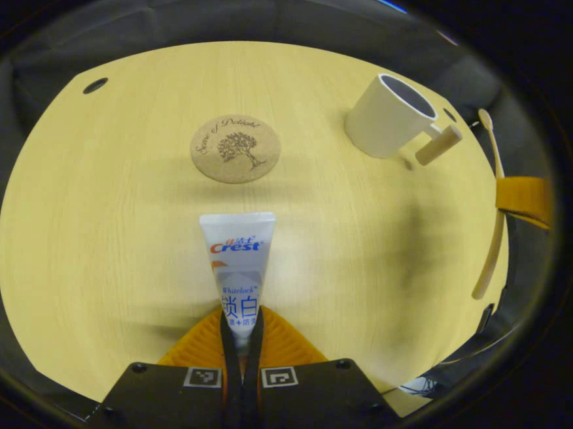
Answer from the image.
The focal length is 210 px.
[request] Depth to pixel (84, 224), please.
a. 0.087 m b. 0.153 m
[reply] b.
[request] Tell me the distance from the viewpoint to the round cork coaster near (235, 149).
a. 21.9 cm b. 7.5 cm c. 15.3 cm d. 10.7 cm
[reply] a.
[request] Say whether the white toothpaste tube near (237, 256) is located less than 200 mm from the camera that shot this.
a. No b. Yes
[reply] b.
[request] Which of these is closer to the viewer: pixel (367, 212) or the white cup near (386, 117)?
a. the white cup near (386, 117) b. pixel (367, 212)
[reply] a.
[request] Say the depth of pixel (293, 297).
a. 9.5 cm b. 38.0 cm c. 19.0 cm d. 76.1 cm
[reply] c.
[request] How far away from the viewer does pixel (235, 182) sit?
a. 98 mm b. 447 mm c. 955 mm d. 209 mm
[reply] d.
